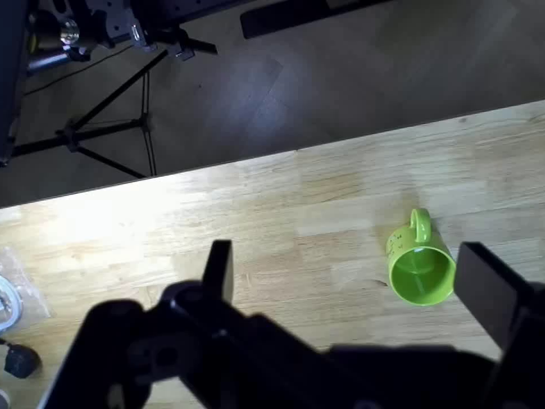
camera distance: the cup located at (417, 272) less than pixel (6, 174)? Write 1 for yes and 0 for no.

1

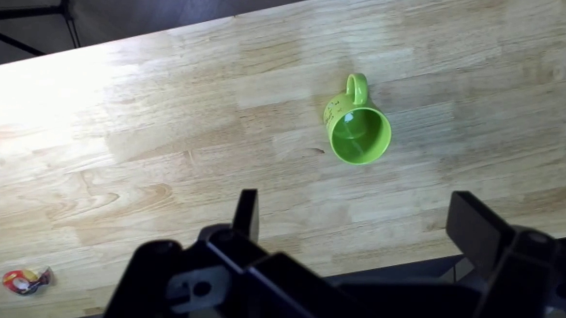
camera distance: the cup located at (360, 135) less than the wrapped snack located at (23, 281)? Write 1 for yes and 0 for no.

1

